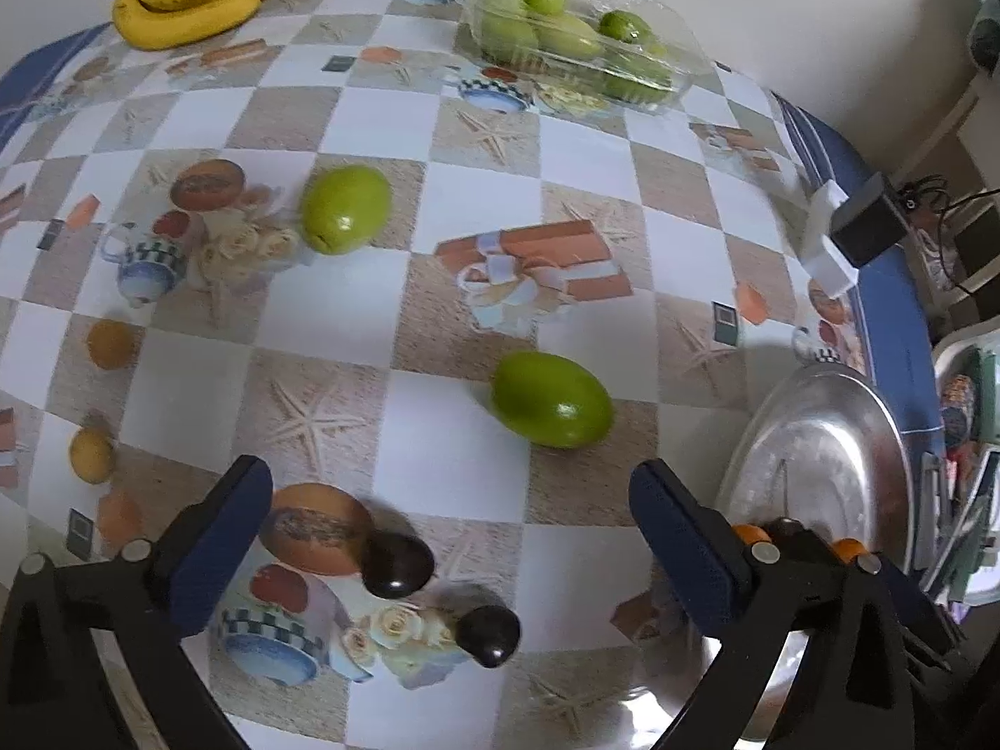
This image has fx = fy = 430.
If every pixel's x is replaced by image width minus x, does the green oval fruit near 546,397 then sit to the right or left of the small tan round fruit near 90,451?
left
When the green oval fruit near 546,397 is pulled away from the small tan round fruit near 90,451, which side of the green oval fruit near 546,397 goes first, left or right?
right
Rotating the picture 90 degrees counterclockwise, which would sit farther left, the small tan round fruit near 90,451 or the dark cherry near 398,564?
the small tan round fruit
